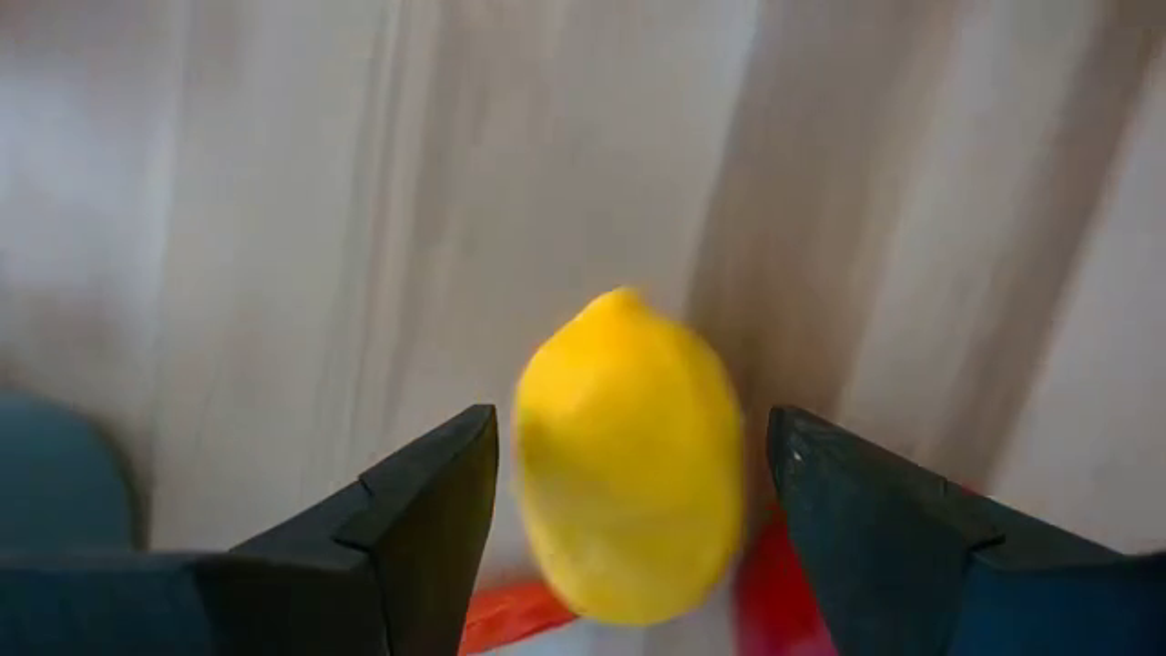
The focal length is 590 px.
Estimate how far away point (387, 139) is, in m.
0.143
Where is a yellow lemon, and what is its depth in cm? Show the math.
Location: (625, 401)
Opposite edges: (517, 460), (739, 452)
Apparent span = sqrt((739 - 517)**2 + (460 - 452)**2) = 222 px
Real span ~ 4.3 cm
Distance = focal length * real span / apparent span = 590 * 4.3 / 222 = 11.4 cm
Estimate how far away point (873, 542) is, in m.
0.074
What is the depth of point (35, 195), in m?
0.152
